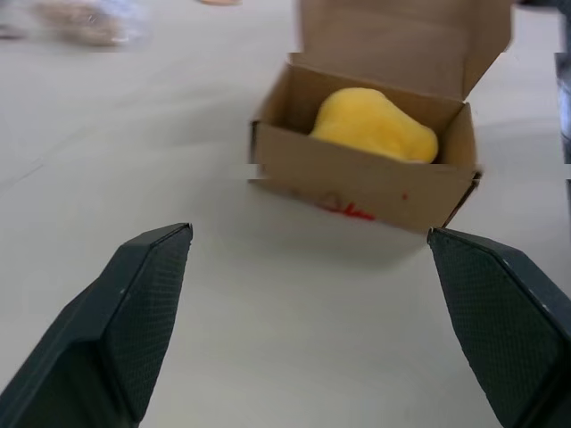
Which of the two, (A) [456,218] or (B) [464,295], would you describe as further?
(A) [456,218]

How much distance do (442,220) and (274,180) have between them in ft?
0.41

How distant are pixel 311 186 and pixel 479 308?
0.625 feet

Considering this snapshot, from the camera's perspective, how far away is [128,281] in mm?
65

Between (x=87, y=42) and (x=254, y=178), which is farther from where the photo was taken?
(x=87, y=42)

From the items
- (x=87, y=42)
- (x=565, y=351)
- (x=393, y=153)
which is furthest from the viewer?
(x=87, y=42)

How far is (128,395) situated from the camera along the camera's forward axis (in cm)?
6.3

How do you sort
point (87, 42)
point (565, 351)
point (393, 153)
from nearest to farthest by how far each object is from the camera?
point (565, 351), point (393, 153), point (87, 42)

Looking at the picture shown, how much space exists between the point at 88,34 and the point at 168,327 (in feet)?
1.60

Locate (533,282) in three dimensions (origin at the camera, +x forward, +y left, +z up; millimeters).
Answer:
(65, -46, -12)

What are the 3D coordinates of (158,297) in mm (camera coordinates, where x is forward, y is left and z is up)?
(76, 27, -18)

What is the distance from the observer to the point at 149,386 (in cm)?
7.2

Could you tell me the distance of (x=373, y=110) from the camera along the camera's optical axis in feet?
0.86

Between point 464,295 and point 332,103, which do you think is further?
point 332,103

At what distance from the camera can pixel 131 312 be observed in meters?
0.06

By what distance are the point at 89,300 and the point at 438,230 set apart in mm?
89

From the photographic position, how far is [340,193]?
0.838 feet

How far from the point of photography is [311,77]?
11.25 inches

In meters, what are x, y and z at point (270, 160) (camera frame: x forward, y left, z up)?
(0.255, 0.010, 0.040)

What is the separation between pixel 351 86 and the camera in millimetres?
282

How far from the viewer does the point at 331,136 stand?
0.25 m

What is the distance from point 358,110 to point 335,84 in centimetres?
4.0
